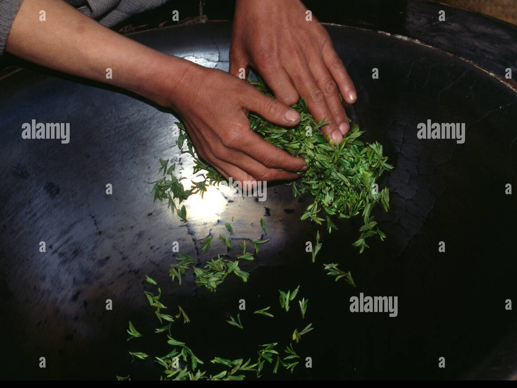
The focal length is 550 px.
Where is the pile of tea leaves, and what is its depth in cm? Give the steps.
Position in the image: (321, 179)
Edge pixels: (161, 160), (388, 190)
Size in the image = √((388 − 161)² + (190 − 160)²) = 229 px
Actual size ≈ 22.0 cm
Distance = focal length × actual size ÷ size in the image = 550 × 22.0 ÷ 229 = 52.8 cm
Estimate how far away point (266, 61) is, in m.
0.53
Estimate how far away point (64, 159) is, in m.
0.51
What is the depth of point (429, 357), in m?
0.45
